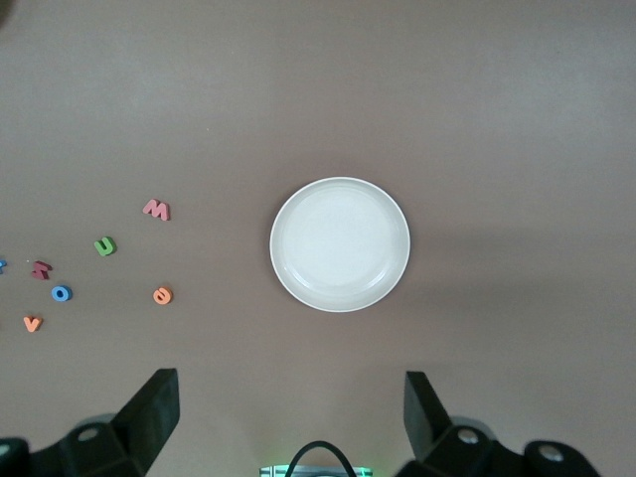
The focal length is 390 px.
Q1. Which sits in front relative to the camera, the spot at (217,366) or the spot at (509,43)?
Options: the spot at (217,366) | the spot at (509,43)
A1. the spot at (509,43)

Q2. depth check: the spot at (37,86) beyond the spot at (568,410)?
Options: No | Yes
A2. No

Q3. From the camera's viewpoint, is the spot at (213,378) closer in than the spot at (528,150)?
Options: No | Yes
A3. No

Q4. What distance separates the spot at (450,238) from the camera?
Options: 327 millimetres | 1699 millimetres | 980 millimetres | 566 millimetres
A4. 566 millimetres

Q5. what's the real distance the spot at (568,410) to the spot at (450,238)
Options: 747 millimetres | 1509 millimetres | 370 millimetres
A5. 370 millimetres

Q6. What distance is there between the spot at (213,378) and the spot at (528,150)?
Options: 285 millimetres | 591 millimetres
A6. 591 millimetres

